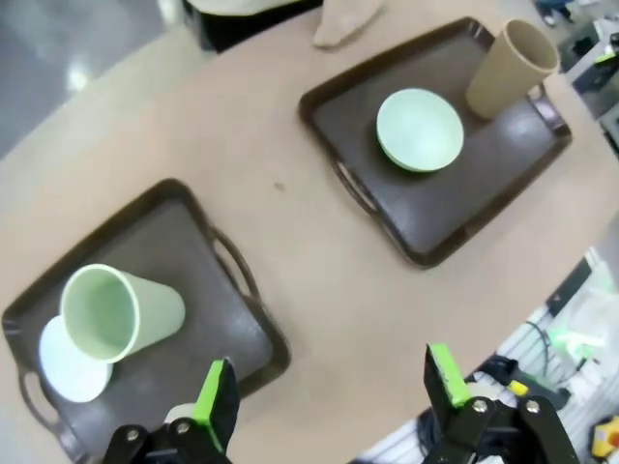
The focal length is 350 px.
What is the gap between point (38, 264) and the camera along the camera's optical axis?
42.9 cm

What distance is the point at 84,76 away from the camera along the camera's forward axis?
1.47 metres

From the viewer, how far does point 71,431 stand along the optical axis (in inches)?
15.00

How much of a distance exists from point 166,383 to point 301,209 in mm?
290

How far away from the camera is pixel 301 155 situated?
467 millimetres

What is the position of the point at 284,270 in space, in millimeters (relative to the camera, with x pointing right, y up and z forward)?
(-31, -41, 440)

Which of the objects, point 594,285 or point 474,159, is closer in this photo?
point 474,159

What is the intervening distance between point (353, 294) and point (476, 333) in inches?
7.18

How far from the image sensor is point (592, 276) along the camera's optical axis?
57.9 cm

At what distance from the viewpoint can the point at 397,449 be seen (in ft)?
1.75

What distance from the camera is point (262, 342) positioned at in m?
0.42

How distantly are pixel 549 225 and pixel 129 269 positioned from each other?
2.041 ft

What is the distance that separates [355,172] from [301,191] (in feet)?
0.25

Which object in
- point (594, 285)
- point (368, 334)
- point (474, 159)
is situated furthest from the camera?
point (594, 285)

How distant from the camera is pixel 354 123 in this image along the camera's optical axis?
474 mm

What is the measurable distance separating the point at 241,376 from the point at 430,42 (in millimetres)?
579

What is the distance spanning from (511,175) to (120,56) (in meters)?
1.87

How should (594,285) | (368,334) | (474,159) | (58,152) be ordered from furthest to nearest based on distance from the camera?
(58,152) → (594,285) → (474,159) → (368,334)

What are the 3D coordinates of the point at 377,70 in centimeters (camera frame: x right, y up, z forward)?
(10.4, 25.3, 48.4)

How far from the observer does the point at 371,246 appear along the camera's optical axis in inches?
17.67

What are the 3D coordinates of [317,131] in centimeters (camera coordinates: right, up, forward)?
(1.1, 14.1, 45.5)

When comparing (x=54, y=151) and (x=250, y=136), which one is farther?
(x=54, y=151)
